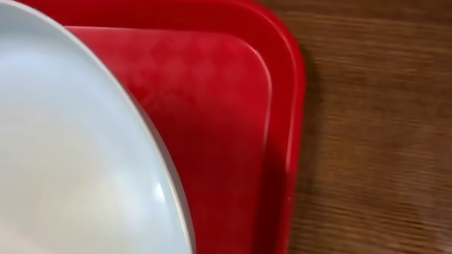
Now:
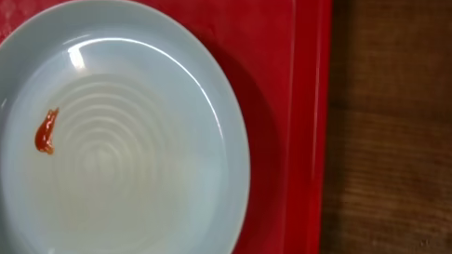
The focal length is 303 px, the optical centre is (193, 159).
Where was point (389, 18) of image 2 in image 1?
[325, 111]
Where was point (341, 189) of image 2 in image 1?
out of view
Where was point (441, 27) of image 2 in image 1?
[366, 123]
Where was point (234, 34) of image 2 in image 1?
[189, 115]
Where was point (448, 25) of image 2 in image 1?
[372, 122]
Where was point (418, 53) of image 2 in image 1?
[350, 144]
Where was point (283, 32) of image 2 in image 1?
[234, 116]
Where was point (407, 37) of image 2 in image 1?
[340, 129]
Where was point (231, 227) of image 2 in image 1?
out of view
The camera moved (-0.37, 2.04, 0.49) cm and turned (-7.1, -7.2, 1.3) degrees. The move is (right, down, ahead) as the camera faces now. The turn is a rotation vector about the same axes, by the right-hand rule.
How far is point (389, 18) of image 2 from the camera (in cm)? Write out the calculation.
Same point in image 1: (325, 111)
Lens distortion: small
With the camera's turn undone = (325, 111) rotated by (7.1, 7.2, -1.3) degrees = (376, 63)
Disparity in y = 63 - 18 = 45 px
Pixels from centre = 63 - 159 = -96 px
Depth = (focal length * move down - pixels from centre * move ahead) / disparity = (303 * 2.04 - (-96) * 0.49) / 45 = (618.12 - (-47.04)) / 45 = 665.16 / 45 = 14.8 cm
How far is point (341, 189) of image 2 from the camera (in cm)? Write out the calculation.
Same point in image 1: out of view, so can't triangulate
Estimated depth ~ 14.8 cm
